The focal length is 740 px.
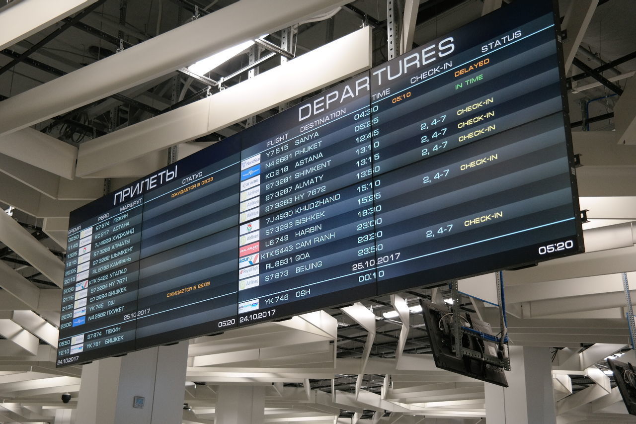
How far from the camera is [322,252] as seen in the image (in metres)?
5.52

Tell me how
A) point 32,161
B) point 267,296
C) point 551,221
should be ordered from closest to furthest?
point 551,221 → point 267,296 → point 32,161

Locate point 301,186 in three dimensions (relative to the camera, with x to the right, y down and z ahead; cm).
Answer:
(-13, -20, 590)

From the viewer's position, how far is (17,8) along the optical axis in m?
6.25

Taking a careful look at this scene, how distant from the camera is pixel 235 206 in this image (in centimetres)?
647

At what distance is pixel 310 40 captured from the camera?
9023mm

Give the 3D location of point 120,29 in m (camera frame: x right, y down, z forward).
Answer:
(-2.31, -2.13, 8.60)

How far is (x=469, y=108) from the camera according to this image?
4.94 meters

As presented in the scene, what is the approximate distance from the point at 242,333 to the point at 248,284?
9931 millimetres

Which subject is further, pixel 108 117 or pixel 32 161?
pixel 108 117

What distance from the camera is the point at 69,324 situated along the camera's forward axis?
794 cm

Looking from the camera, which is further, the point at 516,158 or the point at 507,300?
the point at 507,300

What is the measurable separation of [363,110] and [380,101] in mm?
168

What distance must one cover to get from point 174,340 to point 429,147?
301 cm

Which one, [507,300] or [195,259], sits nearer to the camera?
[195,259]

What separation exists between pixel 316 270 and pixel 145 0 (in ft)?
15.5

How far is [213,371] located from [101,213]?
12577 millimetres

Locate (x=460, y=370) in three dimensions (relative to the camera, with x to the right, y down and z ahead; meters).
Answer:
(1.77, 1.97, 9.16)

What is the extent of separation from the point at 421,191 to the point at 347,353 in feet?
67.3

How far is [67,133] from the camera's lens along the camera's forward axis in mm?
10633

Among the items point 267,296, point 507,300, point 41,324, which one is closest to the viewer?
point 267,296

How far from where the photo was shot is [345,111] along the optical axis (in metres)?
5.79

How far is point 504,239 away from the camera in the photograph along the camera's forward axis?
4430mm
